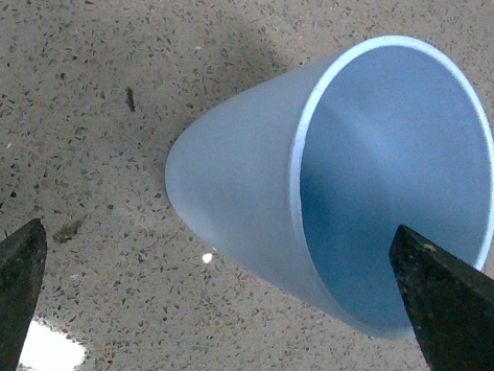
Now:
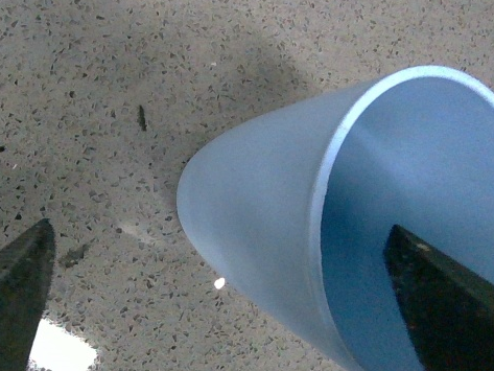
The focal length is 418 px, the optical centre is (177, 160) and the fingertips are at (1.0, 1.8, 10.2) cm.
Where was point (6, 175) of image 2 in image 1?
[1, 154]
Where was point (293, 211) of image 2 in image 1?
[273, 181]
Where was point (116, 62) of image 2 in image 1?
[105, 45]
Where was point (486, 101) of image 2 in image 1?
[446, 70]
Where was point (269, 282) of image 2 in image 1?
[258, 247]
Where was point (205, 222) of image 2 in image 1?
[193, 196]
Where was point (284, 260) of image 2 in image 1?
[269, 226]
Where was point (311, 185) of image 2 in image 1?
[288, 156]
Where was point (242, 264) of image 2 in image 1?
[231, 233]
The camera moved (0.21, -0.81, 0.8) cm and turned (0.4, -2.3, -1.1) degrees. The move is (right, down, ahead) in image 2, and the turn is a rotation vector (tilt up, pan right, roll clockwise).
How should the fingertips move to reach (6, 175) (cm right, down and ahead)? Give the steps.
Same point in image 1: (1, 154)
Lens distortion: small
Corrected for the turn = (1, 154) rotated by (-0.4, 2.3, 1.1) degrees = (21, 154)
Disparity in y = 154 − 175 = -21 px
Pixels from centre = 154 − 160 = -6 px
Depth = (focal length × move down − pixels from centre × move ahead) ÷ disparity = (418 × (-0.81) − (-6) × 0.8) ÷ (-21) = (-338.58 − (-4.8)) ÷ (-21) = -333.78 ÷ (-21) = 15.9 cm
Right of the camera = (x − centre x) × depth ÷ focal length = (6 − 177) × 15.9 ÷ 418 = -6.5 cm
Down from the camera = (y − centre y) × depth ÷ focal length = (175 − 160) × 15.9 ÷ 418 = 0.6 cm
Offset = (right, down, depth) − fingertips = (-6.5, 0.6, 15.9) − (1.0, 1.8, 10.2) = (-7.5, -1.2, 5.7) cm
Is that point where the fingertips would close? no
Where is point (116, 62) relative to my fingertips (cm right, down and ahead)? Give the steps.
Same point in image 1: (105, 45)
Lens distortion: small
Corrected for the turn = (105, 45) rotated by (-0.4, 2.3, 1.1) degrees = (124, 48)
Disparity in y = 48 − 62 = -14 px
Pixels from centre = 48 − 160 = -112 px
Depth = (focal length × move down − pixels from centre × move ahead) ÷ disparity = (418 × (-0.81) − (-112) × 0.8) ÷ (-14) = (-338.58 − (-89.6)) ÷ (-14) = -248.98 ÷ (-14) = 17.8 cm
Right of the camera = (x − centre x) × depth ÷ focal length = (116 − 177) × 17.8 ÷ 418 = -2.6 cm
Down from the camera = (y − centre y) × depth ÷ focal length = (62 − 160) × 17.8 ÷ 418 = -4.2 cm
Offset = (right, down, depth) − fingertips = (-2.6, -4.2, 17.8) − (1.0, 1.8, 10.2) = (-3.6, -6.0, 7.6) cm
Is that point where the fingertips would close? no
